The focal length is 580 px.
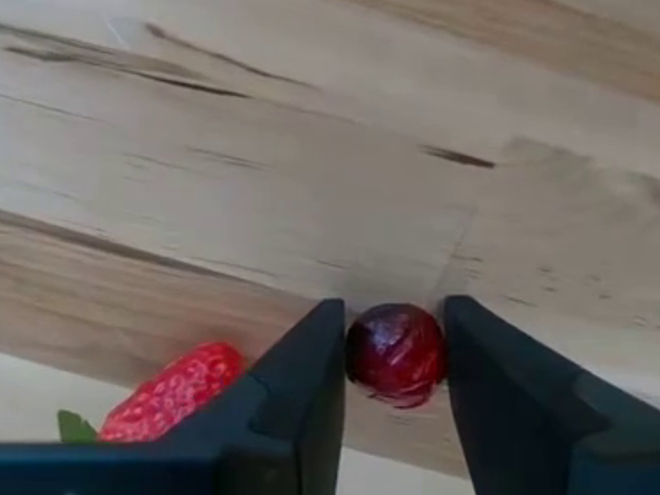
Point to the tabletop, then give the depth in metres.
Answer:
(479,116), 0.083 metres

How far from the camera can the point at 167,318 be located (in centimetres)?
11.8

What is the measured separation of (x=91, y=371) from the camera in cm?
13.2

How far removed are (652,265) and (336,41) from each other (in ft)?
0.21

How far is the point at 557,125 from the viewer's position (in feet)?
0.27

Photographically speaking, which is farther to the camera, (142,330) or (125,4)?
(142,330)

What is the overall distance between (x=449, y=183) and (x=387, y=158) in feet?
0.04

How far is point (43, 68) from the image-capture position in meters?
0.09

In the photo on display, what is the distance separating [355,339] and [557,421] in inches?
1.82

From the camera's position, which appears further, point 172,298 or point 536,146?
point 172,298

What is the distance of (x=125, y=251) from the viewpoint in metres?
0.11

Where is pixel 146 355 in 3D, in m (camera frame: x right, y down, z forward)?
(-0.040, 0.023, 0.126)

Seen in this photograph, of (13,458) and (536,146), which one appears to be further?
(536,146)

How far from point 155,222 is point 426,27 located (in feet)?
0.19

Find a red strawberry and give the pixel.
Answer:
(169, 394)

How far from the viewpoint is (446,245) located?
9.8 cm

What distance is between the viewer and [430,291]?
0.10 metres

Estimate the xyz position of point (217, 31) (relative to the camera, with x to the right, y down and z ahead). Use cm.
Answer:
(-1.6, -3.1, 8.2)

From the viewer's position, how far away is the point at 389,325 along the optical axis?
10.1cm
